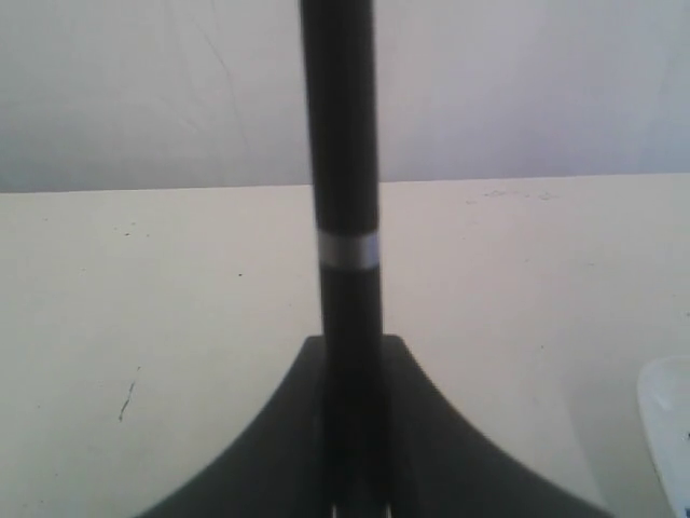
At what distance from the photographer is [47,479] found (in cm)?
31.6

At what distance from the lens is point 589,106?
57.9 centimetres

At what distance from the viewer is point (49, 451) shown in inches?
13.01

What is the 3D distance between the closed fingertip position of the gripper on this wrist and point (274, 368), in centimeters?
26.4

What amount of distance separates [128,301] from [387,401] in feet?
1.262

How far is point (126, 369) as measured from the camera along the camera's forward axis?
14.89 inches

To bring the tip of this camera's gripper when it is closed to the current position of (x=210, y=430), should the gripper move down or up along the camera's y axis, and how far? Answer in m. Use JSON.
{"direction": "down", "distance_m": 0.088}

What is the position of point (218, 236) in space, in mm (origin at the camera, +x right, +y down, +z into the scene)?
(-118, 1, 501)

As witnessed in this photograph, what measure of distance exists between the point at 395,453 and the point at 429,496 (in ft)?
0.069

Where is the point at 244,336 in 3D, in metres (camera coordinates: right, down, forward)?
(-0.075, 0.075, 0.399)

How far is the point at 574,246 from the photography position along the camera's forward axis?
46.2cm

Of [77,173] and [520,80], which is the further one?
[77,173]

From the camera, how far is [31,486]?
1.027 feet

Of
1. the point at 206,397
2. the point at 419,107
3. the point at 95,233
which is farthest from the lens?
the point at 419,107

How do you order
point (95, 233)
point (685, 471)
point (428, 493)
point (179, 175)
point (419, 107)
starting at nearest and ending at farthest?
point (428, 493) < point (685, 471) < point (95, 233) < point (419, 107) < point (179, 175)

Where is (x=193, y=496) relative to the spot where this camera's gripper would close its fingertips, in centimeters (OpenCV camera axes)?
(-2.0, -0.2, -5.4)

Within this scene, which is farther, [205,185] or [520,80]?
[205,185]

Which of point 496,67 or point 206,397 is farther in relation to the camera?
point 496,67

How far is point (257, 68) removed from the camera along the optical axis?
0.568m

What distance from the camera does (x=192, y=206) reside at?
54.4cm

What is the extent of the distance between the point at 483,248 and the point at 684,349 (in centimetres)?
16.3

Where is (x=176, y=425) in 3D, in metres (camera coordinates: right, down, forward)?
(-0.106, 0.120, 0.340)

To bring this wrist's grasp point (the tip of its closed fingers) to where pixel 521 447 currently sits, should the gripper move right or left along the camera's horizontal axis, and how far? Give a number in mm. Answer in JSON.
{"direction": "right", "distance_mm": 103}

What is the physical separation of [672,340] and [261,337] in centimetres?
29.1

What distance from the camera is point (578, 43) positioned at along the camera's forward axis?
1.762ft

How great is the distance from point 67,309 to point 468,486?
436 millimetres

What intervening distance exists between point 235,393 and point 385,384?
0.925ft
